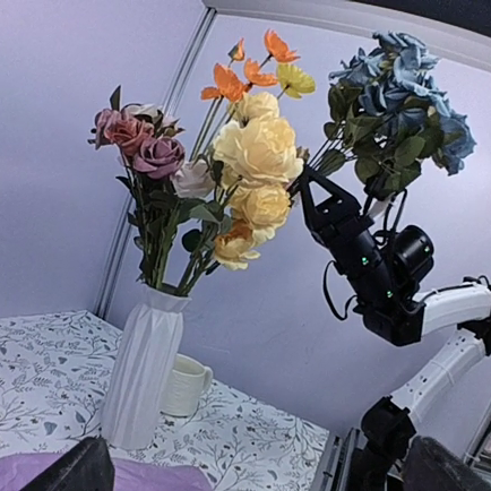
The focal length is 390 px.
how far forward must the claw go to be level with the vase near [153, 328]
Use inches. Still 12.9 in.
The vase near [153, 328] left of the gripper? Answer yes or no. Yes.
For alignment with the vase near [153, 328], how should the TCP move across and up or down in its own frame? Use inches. You'd move 5.2 in to the left and 7.3 in down.
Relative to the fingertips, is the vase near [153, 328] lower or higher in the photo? The vase near [153, 328] is higher in the photo.
